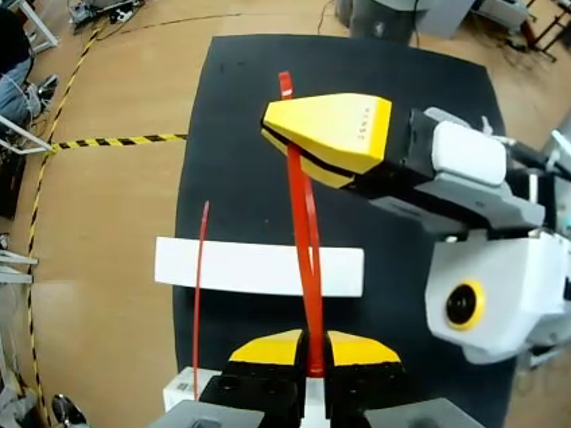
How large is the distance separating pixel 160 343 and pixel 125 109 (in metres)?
1.28

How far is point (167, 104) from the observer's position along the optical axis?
139.2 cm

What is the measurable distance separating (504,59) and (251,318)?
2356 mm

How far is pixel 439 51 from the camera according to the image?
1.43m

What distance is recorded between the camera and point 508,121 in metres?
1.34

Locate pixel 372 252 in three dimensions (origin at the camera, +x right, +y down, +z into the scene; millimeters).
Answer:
(145, 65, 461)

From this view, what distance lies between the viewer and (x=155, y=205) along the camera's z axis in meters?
1.29

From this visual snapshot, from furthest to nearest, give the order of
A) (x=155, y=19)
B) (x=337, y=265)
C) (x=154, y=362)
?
(x=155, y=19)
(x=154, y=362)
(x=337, y=265)

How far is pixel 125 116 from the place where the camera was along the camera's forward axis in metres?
1.39

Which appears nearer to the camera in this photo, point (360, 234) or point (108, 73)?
point (360, 234)

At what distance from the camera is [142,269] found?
4.054 ft

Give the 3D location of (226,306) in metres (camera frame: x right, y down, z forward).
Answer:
(-0.100, 0.153, 0.454)

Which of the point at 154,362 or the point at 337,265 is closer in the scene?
the point at 337,265

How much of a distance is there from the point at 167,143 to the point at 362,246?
1.22m

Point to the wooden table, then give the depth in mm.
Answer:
(245, 174), 493 mm

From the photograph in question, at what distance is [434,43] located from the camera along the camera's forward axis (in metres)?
1.45

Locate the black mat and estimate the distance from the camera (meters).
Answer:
[420,81], 0.520 meters

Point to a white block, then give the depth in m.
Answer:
(259, 268), 0.355 m

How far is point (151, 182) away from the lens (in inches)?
51.68

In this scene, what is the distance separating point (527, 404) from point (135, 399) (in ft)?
7.45

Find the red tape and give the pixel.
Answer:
[306, 222]
